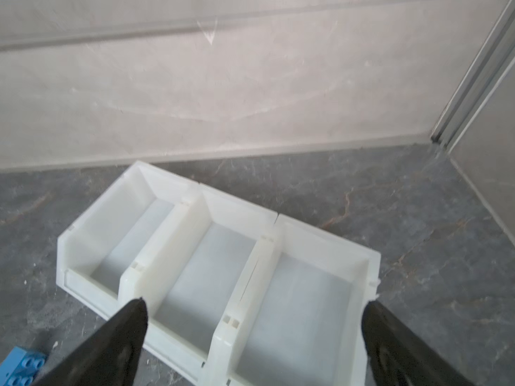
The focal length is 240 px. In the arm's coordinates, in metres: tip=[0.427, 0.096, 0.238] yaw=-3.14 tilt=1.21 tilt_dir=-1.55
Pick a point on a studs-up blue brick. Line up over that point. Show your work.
Studs-up blue brick: at (17, 370)
Where the gripper would land: (267, 371)
Error right in the image ≈ -0.271 m
Error up in the image ≈ 0.003 m
Image right, in the arm's axes = (cos(yaw), sin(yaw)) = (cos(-3.14), sin(-3.14)) = (-1.000, -0.002)
Image up, in the arm's axes = (-sin(yaw), cos(yaw)) = (0.002, -1.000)
Move = error right · image right + error up · image up = -0.271 · (-1.000, -0.002) + 0.003 · (0.002, -1.000) = (0.271, -0.002) m
New position = tip + move = (0.427, 0.096) + (0.271, -0.002) = (0.698, 0.094) m
Distance to move = √(0.271² + (-0.002)²) = 0.271 m
Lined up already (within 0.02 m)? 0.271 ≥ 0.02, so no
